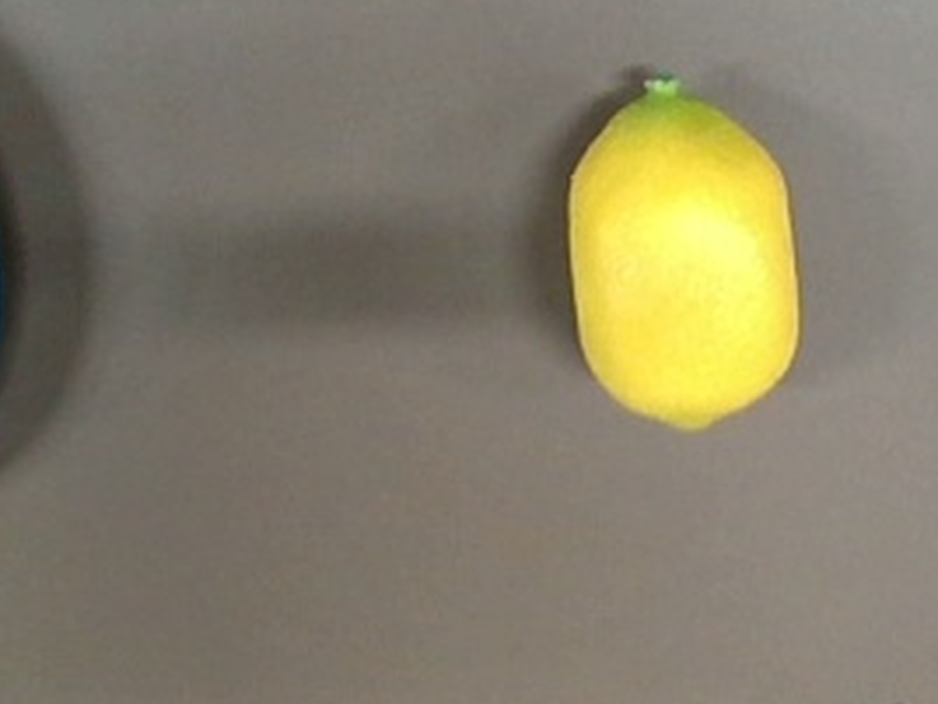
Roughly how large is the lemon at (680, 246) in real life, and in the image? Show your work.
True size ≈ 9.1 cm
Opposite edges: (664, 77), (699, 429)
Size in the image = √((699 - 664)² + (429 - 77)²) = 354 px
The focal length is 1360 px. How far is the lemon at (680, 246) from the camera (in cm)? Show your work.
Depth = focal length × true size / size in the image = 1360 × 9.1 / 354 = 35.0 cm
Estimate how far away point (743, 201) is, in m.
0.329
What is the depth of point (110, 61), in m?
0.379
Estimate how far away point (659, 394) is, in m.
0.345
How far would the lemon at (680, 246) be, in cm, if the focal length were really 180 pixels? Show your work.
Depth = focal length × true size / size in the image = 180 × 9.1 / 354 = 4.6 cm
